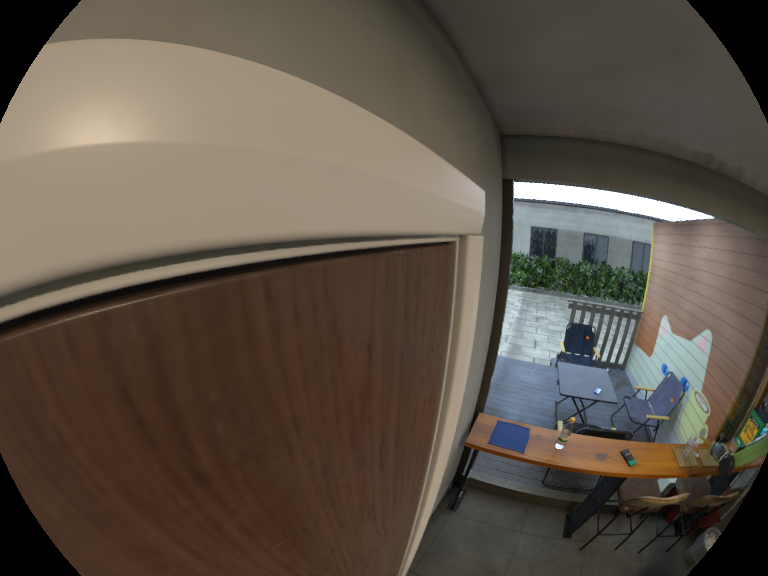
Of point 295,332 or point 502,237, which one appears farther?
point 502,237

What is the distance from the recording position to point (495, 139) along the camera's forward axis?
3.109 ft

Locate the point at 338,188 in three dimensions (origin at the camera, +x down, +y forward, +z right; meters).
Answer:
(-0.032, 0.076, -0.015)

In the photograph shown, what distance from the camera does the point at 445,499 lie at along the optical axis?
1.486 metres

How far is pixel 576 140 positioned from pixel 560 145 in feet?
0.327

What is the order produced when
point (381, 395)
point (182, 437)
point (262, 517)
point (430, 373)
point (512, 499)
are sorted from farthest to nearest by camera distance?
point (512, 499) > point (430, 373) > point (381, 395) > point (262, 517) > point (182, 437)

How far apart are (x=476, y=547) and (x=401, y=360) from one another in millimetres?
2065

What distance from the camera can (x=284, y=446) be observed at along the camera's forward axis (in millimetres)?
86

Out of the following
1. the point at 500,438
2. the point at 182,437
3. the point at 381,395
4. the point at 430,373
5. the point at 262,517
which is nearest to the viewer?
the point at 182,437

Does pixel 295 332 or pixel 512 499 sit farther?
pixel 512 499

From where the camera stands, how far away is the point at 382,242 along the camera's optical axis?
12.3 cm

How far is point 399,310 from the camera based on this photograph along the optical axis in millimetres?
152

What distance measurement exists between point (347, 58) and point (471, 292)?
29.9 centimetres

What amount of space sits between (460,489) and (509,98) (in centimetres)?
221.0

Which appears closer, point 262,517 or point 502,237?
point 262,517

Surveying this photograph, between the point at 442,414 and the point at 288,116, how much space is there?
0.312 metres

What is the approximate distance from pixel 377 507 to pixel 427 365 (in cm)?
15.5

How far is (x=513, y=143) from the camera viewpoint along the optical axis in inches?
41.14

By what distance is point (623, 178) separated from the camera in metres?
0.750

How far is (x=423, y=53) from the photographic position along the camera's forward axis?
331 mm

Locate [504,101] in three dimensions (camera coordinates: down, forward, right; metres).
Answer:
(-0.731, 0.717, 0.472)

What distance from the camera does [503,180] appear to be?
1.128 metres

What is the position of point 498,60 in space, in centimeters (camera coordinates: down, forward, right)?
(-67.3, 47.2, 33.9)
